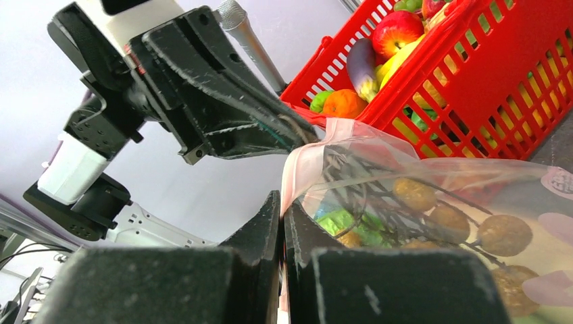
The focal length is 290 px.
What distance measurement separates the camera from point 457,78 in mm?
286

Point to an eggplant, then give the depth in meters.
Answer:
[361, 64], 0.444 meters

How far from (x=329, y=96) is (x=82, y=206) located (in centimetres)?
42.2

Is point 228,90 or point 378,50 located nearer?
point 228,90

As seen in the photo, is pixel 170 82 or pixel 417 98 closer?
pixel 170 82

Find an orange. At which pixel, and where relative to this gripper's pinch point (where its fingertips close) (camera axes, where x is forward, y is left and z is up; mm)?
[344,102], offset (280, -90, 105)

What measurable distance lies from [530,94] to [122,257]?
0.427m

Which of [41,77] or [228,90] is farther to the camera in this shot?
[41,77]

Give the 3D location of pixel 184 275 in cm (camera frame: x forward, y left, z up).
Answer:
(3.2, 1.1, -1.2)

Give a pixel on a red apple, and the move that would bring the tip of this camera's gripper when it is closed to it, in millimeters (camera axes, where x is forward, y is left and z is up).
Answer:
[399,30], offset (294, -177, 219)

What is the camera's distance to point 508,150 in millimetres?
346

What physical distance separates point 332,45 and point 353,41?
0.046 m

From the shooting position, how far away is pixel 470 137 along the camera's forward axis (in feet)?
1.042

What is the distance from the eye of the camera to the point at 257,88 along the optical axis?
195mm

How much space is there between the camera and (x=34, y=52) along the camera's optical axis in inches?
26.31

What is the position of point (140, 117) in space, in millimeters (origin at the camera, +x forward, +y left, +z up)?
(298, 149, 47)

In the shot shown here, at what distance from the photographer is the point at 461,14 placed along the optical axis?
0.813ft

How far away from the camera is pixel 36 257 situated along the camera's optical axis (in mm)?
738

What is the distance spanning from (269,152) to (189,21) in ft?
0.333

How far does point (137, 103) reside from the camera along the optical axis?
271mm
